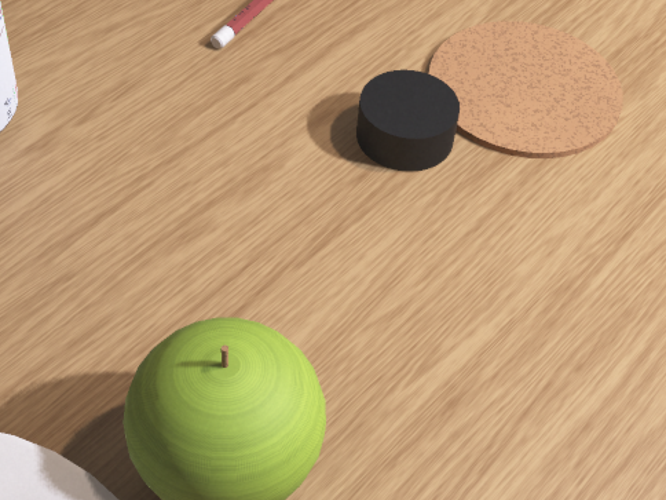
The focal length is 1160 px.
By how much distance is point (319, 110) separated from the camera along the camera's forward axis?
1.930ft

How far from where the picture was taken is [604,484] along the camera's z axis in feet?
1.507

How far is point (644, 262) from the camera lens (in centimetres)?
53.6

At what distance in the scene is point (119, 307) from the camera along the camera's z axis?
50.0cm

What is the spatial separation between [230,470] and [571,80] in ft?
1.035

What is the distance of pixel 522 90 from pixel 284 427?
10.80 inches

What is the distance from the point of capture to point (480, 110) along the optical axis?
0.590 meters

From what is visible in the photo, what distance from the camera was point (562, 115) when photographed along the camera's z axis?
592 millimetres

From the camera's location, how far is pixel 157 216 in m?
0.535

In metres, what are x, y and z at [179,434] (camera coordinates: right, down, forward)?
(-0.052, 0.063, 0.394)

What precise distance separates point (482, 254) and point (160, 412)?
0.194m

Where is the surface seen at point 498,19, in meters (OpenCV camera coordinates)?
(0.093, -0.129, 0.645)

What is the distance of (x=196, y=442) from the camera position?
393mm

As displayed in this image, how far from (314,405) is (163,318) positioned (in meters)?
0.111

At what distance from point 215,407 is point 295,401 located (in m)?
0.029

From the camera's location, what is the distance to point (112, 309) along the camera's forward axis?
0.500 meters

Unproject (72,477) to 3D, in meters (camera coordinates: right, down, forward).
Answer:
(-0.095, 0.083, 0.423)
